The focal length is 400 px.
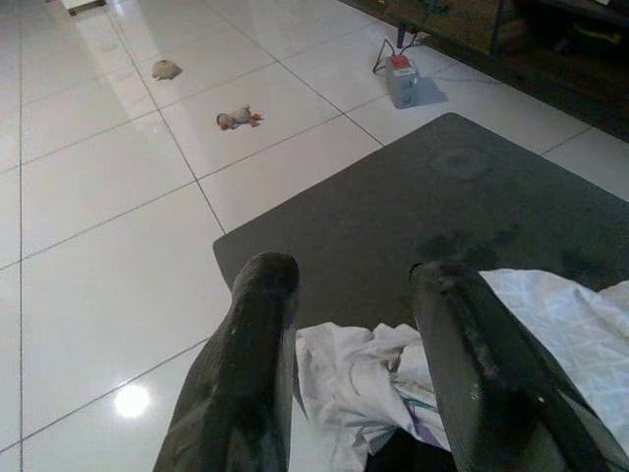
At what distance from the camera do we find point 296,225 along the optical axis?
0.631m

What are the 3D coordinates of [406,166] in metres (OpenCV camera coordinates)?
(0.154, -0.125, 0.674)

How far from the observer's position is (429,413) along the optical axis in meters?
0.330

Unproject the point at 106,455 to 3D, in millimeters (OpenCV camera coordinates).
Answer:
(-427, 439, 810)

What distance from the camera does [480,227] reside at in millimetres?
569

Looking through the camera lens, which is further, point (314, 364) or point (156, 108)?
point (156, 108)

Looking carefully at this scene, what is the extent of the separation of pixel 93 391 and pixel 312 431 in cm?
68.2

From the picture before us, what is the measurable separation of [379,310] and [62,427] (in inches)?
30.79

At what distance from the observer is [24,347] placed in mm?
991

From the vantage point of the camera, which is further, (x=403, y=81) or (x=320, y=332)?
(x=403, y=81)

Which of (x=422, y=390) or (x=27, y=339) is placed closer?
(x=422, y=390)

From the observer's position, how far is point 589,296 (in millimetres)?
343

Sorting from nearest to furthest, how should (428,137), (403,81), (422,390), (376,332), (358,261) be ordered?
1. (422,390)
2. (376,332)
3. (358,261)
4. (428,137)
5. (403,81)

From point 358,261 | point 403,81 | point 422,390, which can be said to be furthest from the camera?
point 403,81

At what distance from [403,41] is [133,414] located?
1.558 metres

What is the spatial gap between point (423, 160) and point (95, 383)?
85.9cm

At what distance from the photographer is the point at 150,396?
2.861ft

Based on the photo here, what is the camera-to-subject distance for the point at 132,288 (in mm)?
1058

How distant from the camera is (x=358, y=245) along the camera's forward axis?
0.583 meters

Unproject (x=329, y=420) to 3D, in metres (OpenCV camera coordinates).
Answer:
(0.015, 0.188, 0.415)

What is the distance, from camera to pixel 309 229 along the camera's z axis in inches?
24.45

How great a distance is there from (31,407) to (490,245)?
3.329ft

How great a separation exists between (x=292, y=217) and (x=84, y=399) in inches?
26.27
